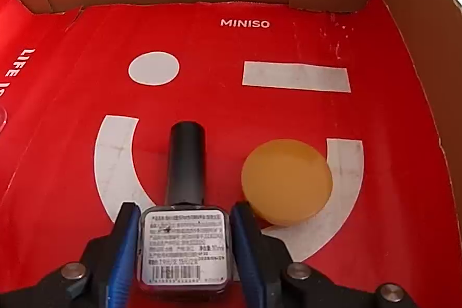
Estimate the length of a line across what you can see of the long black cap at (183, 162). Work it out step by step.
True span ≈ 1.6 cm
Edges: (168, 162), (204, 164)
Span in pixels = √((204 − 168)² + (164 − 162)²) = 36 px
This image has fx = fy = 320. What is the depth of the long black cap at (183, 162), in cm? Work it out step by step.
Depth = focal length × true span / span in pixels = 320 × 1.6 / 36 = 14.2 cm
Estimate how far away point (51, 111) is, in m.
0.186
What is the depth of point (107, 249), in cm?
8.8
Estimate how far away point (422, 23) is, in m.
0.124
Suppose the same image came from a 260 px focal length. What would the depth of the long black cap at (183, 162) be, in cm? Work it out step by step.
Depth = focal length × true span / span in pixels = 260 × 1.6 / 36 = 11.6 cm
